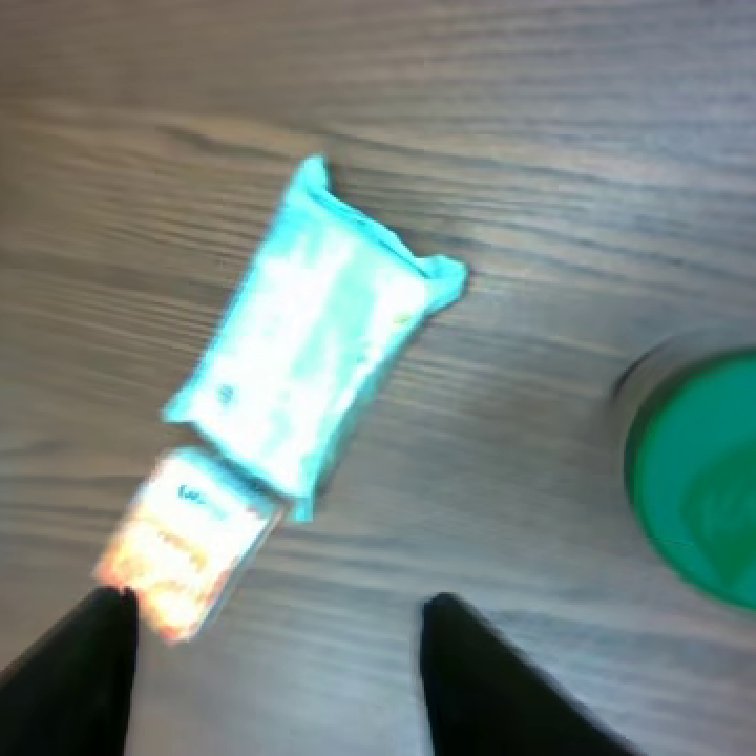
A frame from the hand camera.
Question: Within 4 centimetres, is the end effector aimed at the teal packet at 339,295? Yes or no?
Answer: Yes

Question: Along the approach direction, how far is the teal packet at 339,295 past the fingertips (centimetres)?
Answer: 17.4 centimetres ahead.

